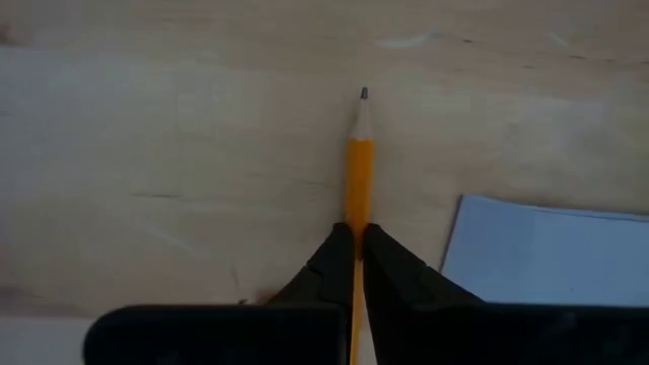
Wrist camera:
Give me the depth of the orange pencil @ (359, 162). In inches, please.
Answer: 4.0 inches
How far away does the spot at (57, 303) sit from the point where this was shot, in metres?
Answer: 0.116 metres
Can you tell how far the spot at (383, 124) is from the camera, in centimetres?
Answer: 10.0 centimetres
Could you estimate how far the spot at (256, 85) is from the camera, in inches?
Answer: 3.7 inches
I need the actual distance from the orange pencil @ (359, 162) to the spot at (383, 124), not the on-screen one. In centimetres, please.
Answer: 1.4 centimetres
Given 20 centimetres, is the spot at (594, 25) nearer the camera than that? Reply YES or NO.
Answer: YES
